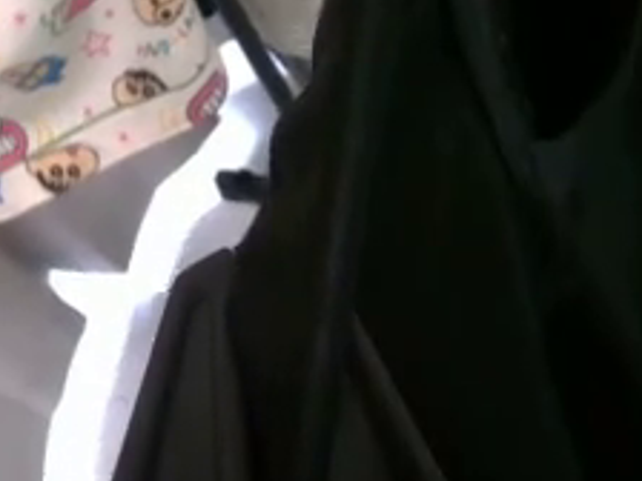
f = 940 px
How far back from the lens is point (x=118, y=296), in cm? roughly 136 cm
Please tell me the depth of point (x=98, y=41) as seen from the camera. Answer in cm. roughly 68 cm
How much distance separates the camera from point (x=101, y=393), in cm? roughly 130 cm
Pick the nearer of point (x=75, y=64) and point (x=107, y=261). point (x=75, y=64)
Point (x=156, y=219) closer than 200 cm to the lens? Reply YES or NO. YES
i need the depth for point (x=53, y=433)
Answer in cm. roughly 128 cm
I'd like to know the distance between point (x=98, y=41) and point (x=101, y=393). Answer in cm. roughly 74 cm
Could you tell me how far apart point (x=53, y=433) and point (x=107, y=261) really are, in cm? roughly 26 cm
